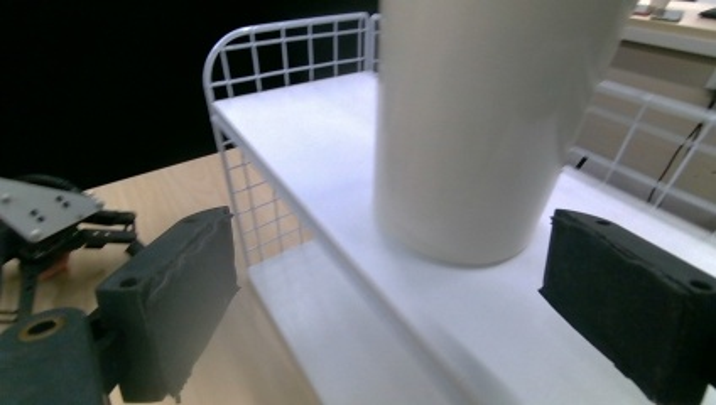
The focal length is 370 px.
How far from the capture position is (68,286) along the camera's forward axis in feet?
1.301

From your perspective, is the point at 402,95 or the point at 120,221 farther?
the point at 120,221

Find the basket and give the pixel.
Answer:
(279, 51)

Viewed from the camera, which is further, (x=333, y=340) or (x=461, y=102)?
(x=333, y=340)

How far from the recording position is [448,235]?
0.148m

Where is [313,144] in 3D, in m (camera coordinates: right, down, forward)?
(-0.028, -0.037, 0.237)

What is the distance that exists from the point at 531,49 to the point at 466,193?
5.2 centimetres

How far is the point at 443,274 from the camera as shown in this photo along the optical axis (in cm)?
15.5

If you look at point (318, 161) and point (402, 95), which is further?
point (318, 161)

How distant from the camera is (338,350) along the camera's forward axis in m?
0.326

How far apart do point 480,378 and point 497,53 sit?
0.103 metres

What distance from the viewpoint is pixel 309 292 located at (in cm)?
37.6

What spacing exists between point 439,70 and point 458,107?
0.013 meters

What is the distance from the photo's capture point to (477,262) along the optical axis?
156mm

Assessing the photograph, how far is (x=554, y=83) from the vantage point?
11.0 centimetres

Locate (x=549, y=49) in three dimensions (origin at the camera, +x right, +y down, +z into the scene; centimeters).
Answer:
(5.5, -4.3, 10.3)

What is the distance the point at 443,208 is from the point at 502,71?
54mm

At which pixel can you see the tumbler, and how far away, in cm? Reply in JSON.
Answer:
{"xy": [482, 127], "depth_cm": 11.9}

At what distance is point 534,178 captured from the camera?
13.3cm
